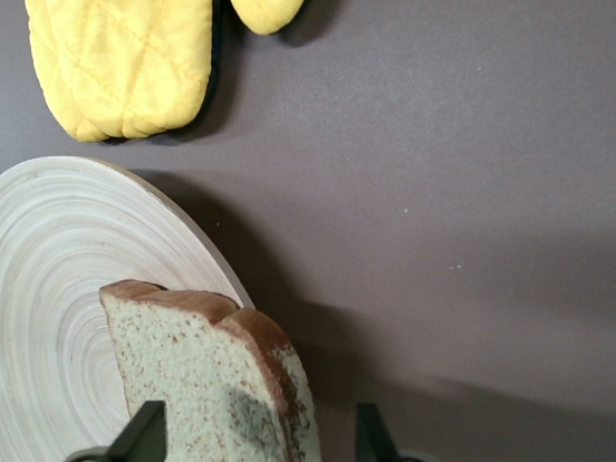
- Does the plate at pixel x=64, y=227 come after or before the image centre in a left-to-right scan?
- Before.
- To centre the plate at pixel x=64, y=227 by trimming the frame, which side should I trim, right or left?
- Right.
